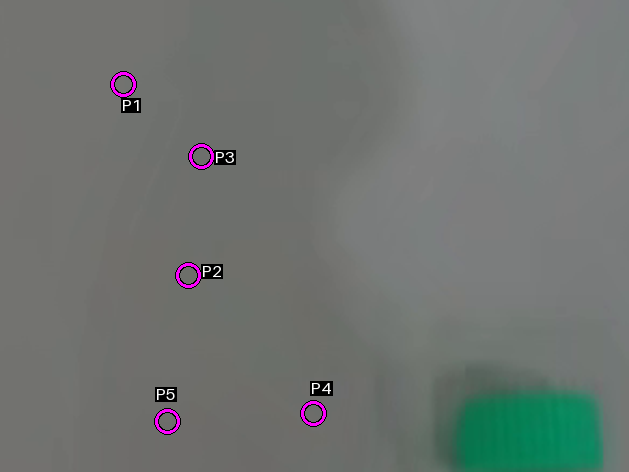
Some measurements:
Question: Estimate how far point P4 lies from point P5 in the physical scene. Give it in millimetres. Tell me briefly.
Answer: As the crow flies, point P5 to point P4 is 26 mm.

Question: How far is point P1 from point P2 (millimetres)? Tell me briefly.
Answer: The distance separating point P1 and point P2 is roughly 35 mm.

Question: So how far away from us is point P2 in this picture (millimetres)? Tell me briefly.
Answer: Looking through the camera, point P2 is about 222 mm away.

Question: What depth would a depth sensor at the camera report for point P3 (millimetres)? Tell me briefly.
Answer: Point P3 has a depth from the camera of 227 mm.

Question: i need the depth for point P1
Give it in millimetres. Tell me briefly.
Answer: The z-distance from the camera to point P1 is 226 mm.

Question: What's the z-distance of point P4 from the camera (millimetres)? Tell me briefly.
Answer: The depth of point P4 is 224 mm.

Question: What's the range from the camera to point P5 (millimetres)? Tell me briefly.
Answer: The distance from the camera to point P5 is 215 mm.

